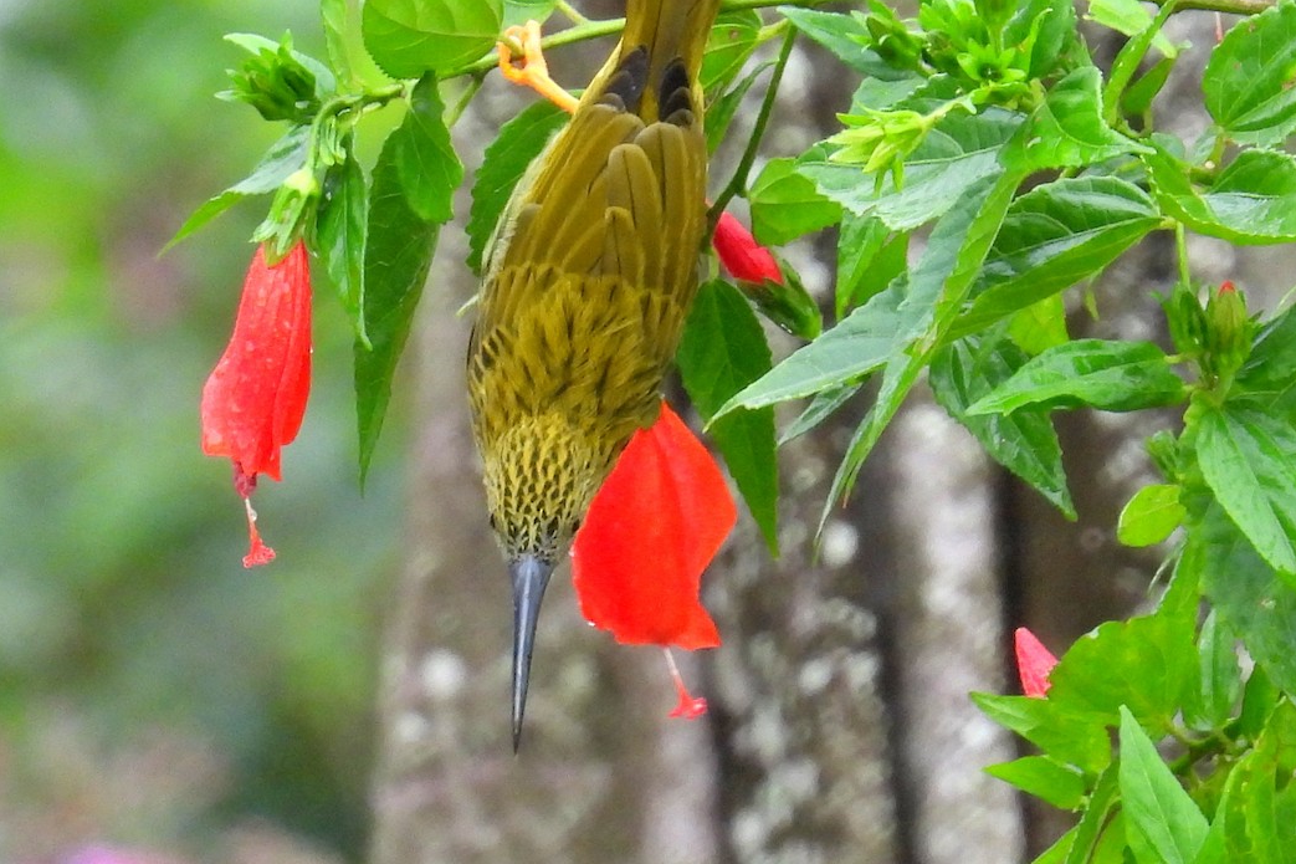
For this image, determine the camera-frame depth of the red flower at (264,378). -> 46.9 cm
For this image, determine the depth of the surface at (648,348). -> 61.0 cm
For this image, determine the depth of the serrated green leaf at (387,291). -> 47.3 cm
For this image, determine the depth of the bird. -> 61.6 cm
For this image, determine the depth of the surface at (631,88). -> 60.1 cm
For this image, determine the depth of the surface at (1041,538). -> 80.6 cm
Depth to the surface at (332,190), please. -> 45.6 cm
